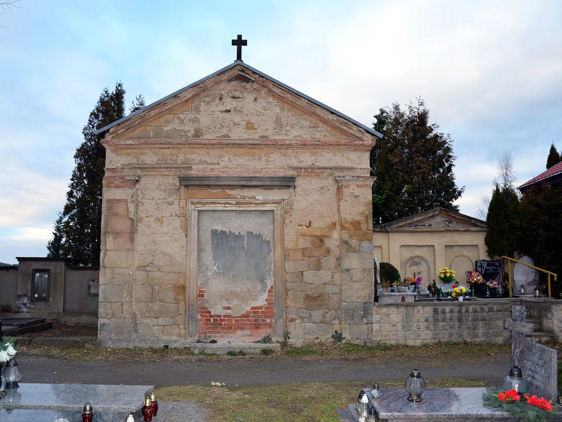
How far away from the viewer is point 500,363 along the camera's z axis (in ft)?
32.5

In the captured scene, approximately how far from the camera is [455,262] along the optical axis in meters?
19.9

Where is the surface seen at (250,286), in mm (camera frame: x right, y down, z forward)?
(-695, 1717, 10888)

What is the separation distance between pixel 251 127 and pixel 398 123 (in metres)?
22.0

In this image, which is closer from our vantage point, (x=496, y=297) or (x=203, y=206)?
(x=203, y=206)

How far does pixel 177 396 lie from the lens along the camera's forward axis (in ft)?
22.9

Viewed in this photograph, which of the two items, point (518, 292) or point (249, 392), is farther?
point (518, 292)

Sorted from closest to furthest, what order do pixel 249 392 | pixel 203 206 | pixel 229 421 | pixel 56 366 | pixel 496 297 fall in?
pixel 229 421 → pixel 249 392 → pixel 56 366 → pixel 203 206 → pixel 496 297

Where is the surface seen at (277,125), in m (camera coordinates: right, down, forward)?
(-0.09, -2.01, 11.25)

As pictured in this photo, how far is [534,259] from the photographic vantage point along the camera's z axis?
758 inches

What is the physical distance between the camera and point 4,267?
15100 millimetres

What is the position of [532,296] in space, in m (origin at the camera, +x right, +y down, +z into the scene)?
(8.22, 2.80, 15.92)

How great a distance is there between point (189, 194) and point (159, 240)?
127 centimetres

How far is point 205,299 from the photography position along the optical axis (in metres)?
10.8

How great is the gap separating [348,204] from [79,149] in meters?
16.2

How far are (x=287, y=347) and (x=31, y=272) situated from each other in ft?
30.5

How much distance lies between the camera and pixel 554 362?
591cm

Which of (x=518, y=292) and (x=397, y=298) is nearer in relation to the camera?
(x=397, y=298)

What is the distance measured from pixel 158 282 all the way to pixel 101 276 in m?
1.29

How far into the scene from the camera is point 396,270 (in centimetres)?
1880

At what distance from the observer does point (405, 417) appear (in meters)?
5.57

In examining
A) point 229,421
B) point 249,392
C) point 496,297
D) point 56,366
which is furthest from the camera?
point 496,297

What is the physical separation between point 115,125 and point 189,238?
3.10 meters
